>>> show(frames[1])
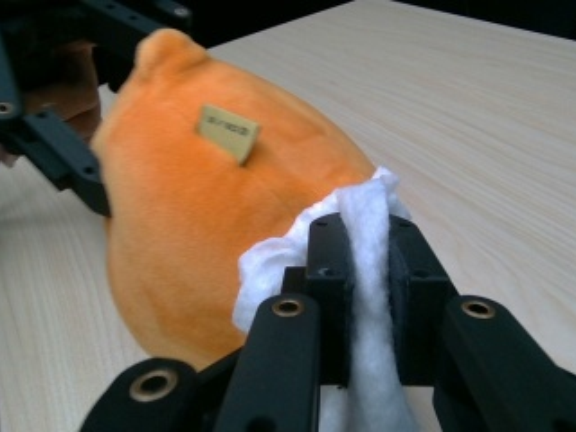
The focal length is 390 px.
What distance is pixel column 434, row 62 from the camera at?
43.0 cm
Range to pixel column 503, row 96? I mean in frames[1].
35.4 cm
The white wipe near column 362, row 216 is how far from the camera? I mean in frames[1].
9.4 cm
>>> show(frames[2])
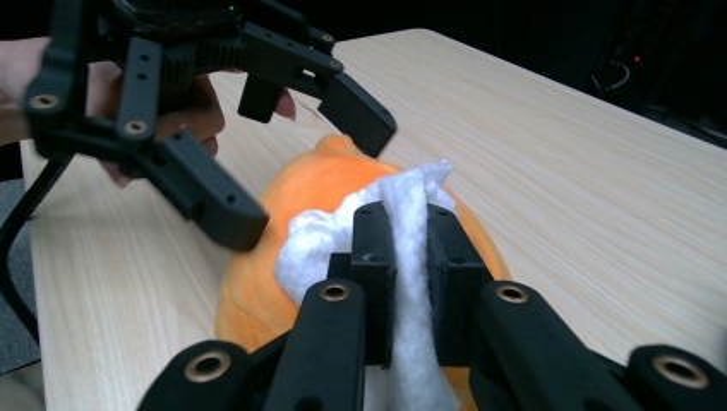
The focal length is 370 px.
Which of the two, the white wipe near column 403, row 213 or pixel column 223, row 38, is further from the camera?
pixel column 223, row 38
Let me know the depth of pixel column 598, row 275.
26.0 cm
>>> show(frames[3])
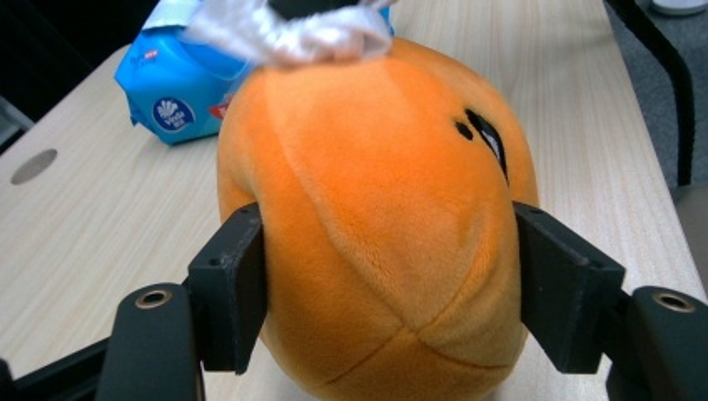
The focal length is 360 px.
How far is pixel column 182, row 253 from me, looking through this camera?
23.0 cm
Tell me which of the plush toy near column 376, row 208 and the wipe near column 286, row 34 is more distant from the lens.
the wipe
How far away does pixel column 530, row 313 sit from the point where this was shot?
7.6 cm
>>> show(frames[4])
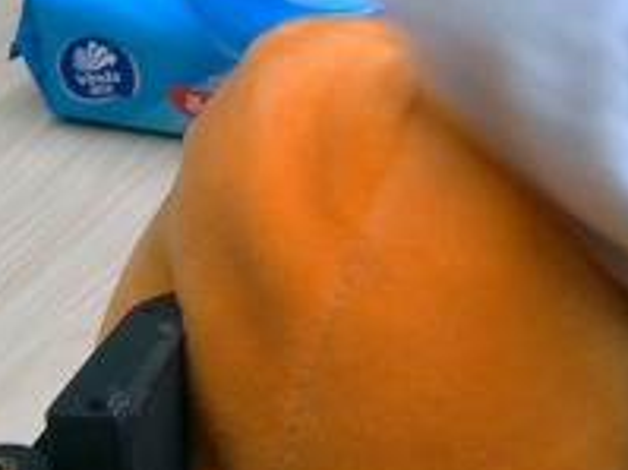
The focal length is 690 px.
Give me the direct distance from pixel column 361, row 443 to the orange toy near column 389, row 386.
0.7 cm
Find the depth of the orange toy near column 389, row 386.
7.0 cm
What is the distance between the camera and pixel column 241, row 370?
7.7 cm
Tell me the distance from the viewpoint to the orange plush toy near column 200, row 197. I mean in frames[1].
13.4 cm
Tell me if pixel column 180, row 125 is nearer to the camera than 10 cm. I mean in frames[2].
no
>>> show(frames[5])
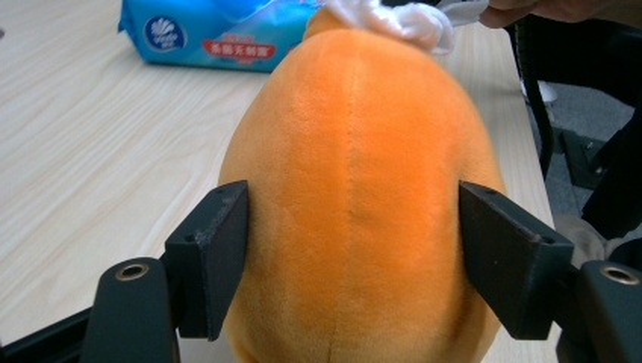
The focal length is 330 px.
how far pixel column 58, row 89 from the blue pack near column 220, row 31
14.2 cm
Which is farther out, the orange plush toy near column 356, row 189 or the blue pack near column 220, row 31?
the blue pack
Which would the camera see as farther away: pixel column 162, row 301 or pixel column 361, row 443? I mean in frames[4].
pixel column 162, row 301
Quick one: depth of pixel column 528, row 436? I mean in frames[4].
6.9 cm
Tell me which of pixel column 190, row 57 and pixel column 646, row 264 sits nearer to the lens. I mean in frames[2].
pixel column 190, row 57
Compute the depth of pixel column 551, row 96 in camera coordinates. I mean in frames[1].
34.1 cm
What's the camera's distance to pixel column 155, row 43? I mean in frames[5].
27.6 cm
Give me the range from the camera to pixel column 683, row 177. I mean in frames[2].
35.6 cm
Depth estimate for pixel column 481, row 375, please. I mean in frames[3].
7.4 cm
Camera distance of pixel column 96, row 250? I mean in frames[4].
25.9 cm
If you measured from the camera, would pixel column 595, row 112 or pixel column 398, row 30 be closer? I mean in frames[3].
pixel column 595, row 112
